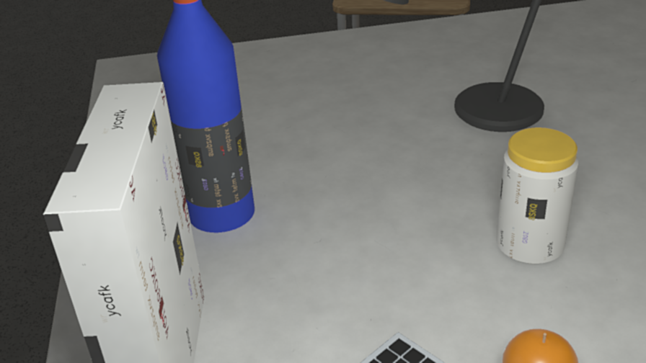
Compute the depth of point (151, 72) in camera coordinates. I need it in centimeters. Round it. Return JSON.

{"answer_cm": 137}

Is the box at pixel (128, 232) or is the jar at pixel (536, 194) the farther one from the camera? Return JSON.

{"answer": "jar"}

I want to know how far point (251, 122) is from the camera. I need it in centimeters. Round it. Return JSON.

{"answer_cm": 120}

